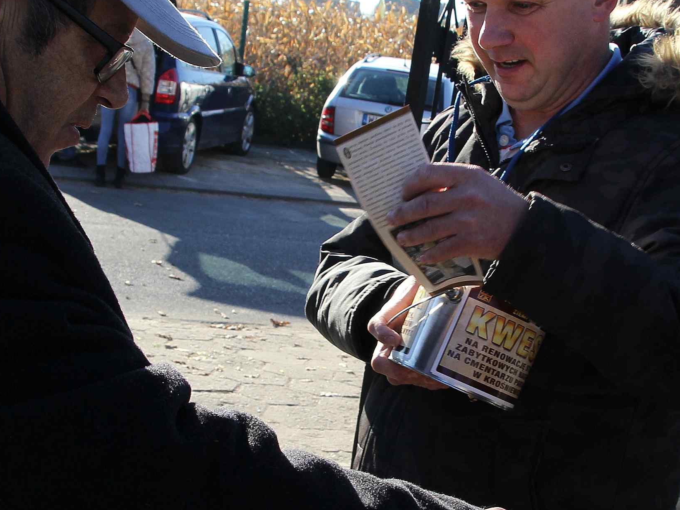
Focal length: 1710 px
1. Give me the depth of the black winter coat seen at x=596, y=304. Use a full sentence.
The scene depth at the black winter coat seen at x=596, y=304 is 1.56 meters.
